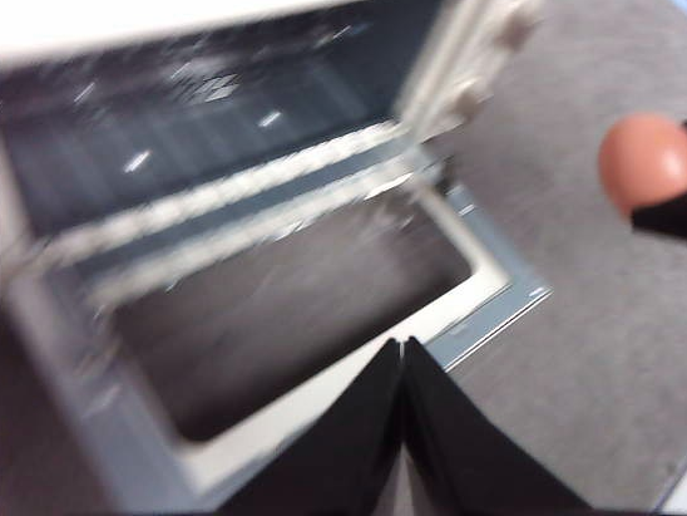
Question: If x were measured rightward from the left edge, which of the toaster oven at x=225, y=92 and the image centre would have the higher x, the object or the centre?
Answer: the centre

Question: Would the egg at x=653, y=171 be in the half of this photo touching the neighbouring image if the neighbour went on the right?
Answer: yes

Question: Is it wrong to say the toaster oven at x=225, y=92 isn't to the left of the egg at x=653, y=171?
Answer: yes

